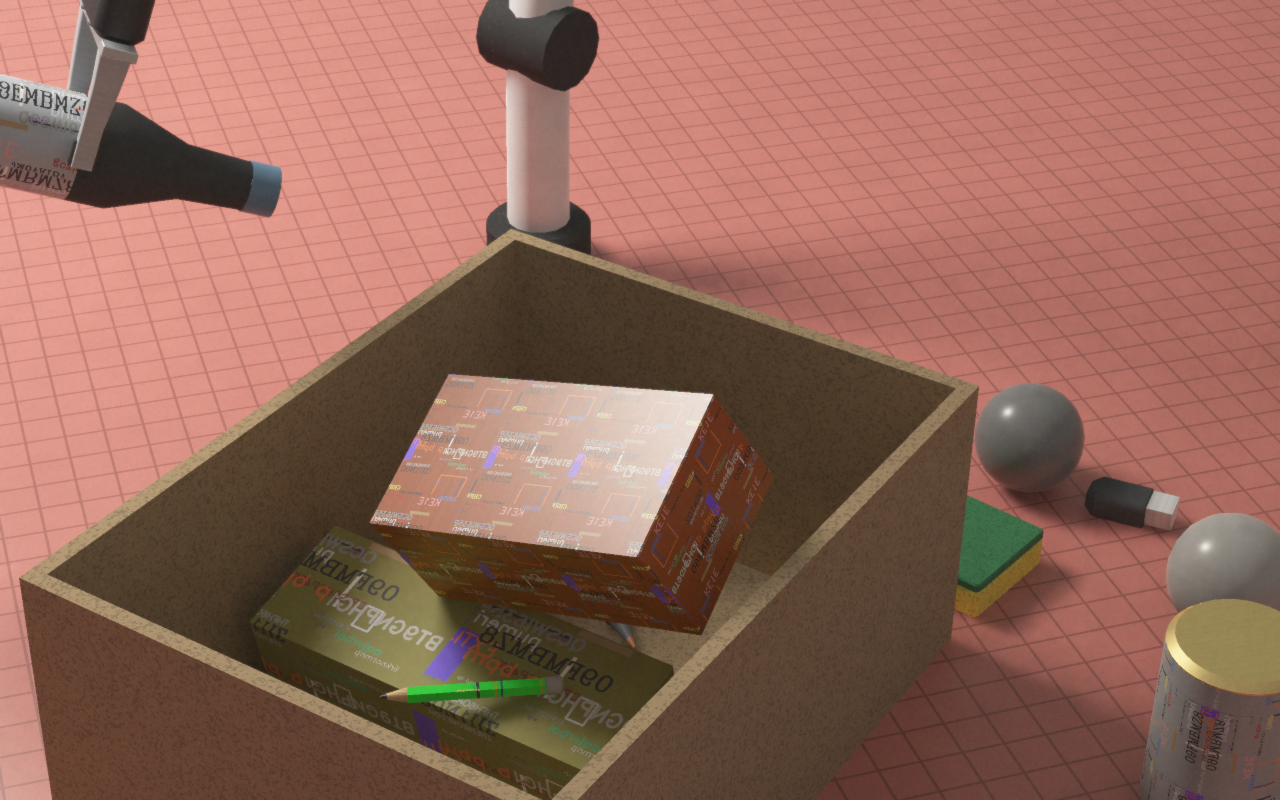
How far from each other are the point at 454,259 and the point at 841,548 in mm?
611

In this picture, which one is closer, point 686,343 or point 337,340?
point 686,343

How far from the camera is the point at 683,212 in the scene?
71.10 inches

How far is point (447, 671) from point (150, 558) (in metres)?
0.157

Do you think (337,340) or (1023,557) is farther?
(337,340)

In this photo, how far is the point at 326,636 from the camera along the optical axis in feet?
4.143

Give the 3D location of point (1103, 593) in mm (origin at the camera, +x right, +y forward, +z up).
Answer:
(269, 1433, -112)

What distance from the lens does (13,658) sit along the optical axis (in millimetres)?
1366

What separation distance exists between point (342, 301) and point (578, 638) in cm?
51.6

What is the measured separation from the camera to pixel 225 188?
139.2 centimetres

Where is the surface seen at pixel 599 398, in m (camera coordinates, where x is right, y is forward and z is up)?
(-0.020, 1.205, 0.001)

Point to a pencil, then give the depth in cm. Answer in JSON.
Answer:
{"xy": [478, 690], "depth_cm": 121.0}

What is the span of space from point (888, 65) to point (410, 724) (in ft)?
3.083

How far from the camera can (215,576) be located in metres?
1.270

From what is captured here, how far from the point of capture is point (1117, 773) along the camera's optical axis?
1303 millimetres

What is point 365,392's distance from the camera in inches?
52.67

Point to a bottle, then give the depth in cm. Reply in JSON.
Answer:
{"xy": [122, 157], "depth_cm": 135.3}

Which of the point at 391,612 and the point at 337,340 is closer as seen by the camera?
the point at 391,612

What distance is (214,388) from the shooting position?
1598 mm
